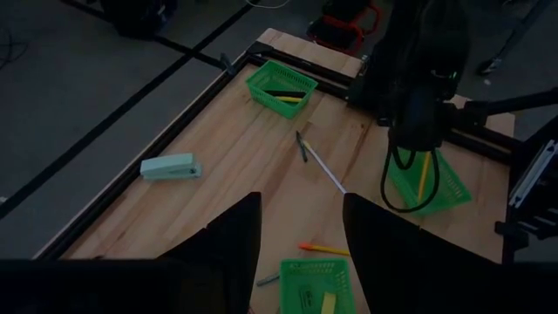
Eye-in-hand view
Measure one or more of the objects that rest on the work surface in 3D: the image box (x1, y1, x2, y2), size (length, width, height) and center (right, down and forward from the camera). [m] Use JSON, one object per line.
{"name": "light green stapler", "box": [140, 154, 202, 180], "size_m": [0.118, 0.031, 0.052], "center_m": [-0.225, 0.023, 0.589]}

